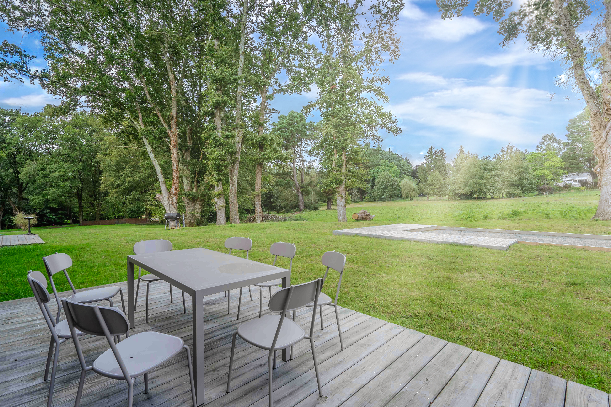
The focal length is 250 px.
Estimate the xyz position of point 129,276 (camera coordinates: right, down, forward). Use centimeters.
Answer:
(-161, 67, 225)

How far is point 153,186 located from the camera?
14954 millimetres

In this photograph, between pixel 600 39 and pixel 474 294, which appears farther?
pixel 600 39

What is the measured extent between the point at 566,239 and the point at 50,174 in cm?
2048

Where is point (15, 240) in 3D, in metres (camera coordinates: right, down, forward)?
(-7.59, 0.98, 6.42)

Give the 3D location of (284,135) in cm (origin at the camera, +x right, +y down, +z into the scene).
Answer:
(-156, -493, 1813)

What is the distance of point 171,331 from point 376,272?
10.0ft

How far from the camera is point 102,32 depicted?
838cm

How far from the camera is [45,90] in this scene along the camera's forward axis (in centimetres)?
827

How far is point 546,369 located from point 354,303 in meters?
1.63

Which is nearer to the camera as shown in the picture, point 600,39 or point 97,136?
point 600,39

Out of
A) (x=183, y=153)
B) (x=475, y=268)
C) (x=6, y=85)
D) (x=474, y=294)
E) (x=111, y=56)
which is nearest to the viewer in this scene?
(x=474, y=294)

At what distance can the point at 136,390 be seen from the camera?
1443 millimetres

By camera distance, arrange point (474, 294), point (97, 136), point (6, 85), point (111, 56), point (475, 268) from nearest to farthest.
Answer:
point (474, 294), point (475, 268), point (6, 85), point (111, 56), point (97, 136)

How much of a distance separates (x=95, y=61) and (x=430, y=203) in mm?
11799

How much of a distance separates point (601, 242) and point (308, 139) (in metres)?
16.5

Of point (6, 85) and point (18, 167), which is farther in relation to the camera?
point (18, 167)

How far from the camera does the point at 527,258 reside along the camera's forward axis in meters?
4.29

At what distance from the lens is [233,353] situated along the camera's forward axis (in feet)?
4.74

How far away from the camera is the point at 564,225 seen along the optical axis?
4.80 m

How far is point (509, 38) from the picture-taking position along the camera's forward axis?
5.20 metres

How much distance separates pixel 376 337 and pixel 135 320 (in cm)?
225

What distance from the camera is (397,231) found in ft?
23.3
